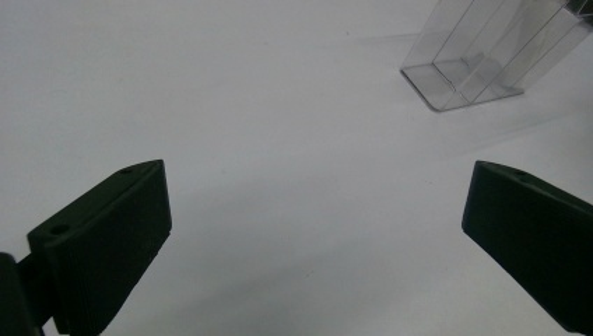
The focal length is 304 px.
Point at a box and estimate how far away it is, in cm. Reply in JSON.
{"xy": [490, 56], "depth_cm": 22.3}
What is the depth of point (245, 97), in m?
0.225
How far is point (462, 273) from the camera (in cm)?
18.0
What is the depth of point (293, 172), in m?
0.196
